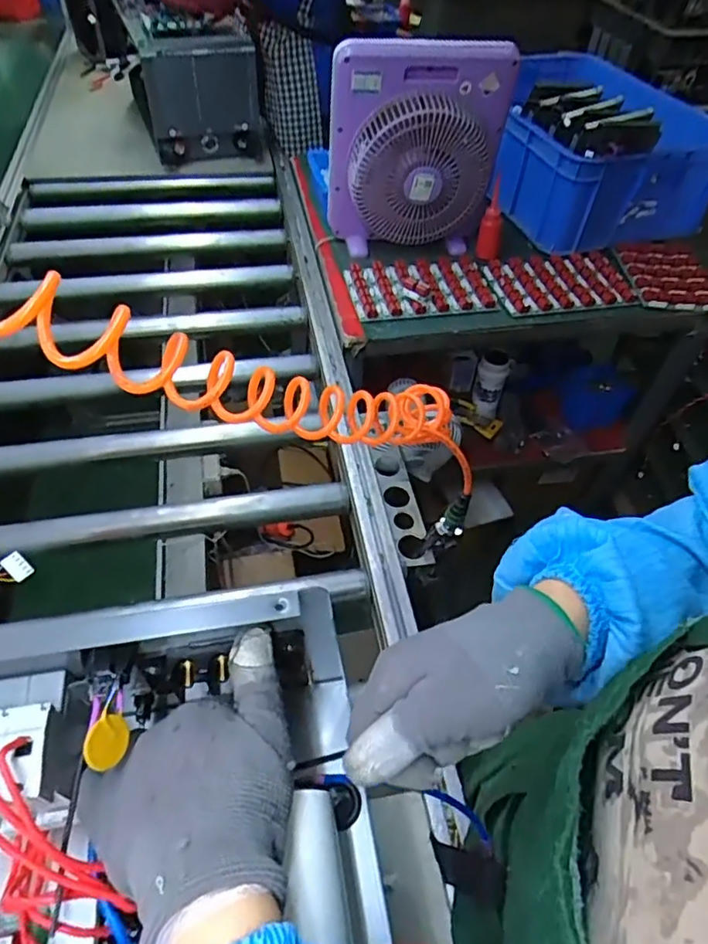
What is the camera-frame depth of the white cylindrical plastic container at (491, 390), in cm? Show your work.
Opposite edges: (502, 351), (480, 418)
Actual size parallel to the image plane ≈ 17.6 cm
Size in the image = √((502 − 480)² + (418 − 351)²) = 71 px
Focal length ≈ 580 px
Distance from the camera = focal length × actual size / size in the image = 580 × 17.6 / 71 = 143.8 cm
